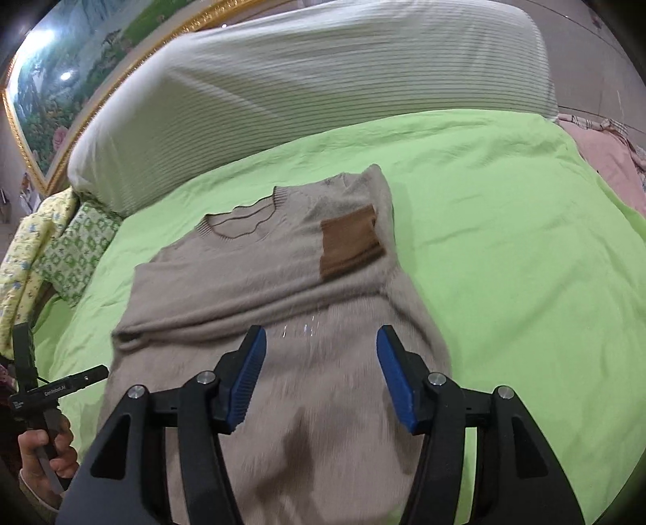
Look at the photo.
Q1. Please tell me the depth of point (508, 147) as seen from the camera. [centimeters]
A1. Somewhere near 28.4 cm.

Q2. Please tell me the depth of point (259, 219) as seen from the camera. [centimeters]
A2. Somewhere near 35.3 cm.

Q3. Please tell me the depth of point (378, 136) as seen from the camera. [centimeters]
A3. Somewhere near 40.3 cm.

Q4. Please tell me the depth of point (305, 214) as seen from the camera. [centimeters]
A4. Somewhere near 32.1 cm.

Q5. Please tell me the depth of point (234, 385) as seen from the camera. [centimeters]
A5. Somewhere near 7.5 cm.

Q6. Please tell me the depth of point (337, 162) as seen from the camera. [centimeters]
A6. Somewhere near 40.8 cm.

